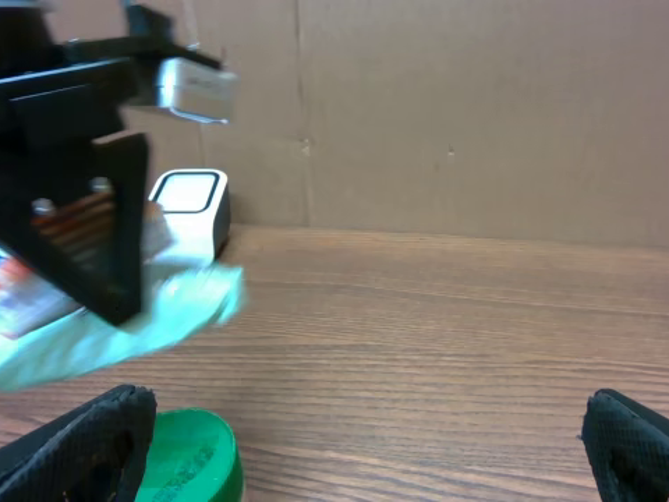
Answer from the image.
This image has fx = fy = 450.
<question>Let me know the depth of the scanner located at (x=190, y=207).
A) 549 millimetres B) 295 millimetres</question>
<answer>A</answer>
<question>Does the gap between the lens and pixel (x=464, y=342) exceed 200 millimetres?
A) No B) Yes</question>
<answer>B</answer>
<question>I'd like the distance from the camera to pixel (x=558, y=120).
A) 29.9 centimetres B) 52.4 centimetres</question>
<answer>B</answer>
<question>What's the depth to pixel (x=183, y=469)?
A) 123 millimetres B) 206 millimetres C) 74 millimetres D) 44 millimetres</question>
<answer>B</answer>
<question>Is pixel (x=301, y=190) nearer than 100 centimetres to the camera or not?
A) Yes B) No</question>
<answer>A</answer>
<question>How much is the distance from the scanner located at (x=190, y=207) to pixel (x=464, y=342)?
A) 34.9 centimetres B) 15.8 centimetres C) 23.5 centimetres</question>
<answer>A</answer>
